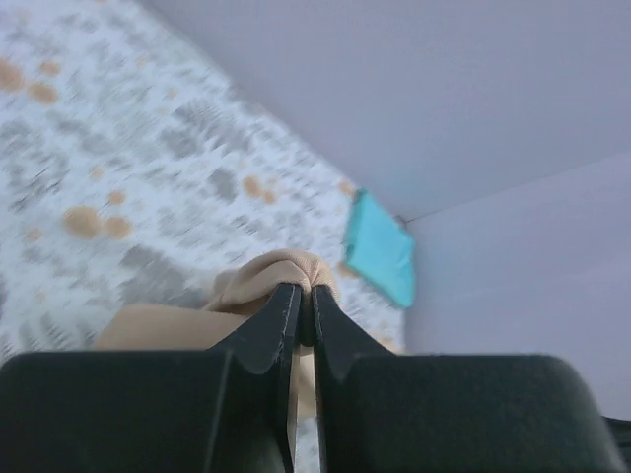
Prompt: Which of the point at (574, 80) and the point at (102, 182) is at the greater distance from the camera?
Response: the point at (574, 80)

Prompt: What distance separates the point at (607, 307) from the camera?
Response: 0.705 metres

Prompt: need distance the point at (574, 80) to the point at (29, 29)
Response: 0.801 metres

